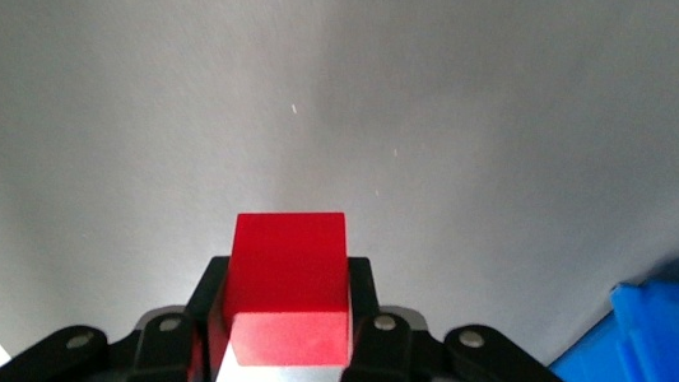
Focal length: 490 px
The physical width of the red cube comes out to three centimetres.
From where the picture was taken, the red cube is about fourteen centimetres away.
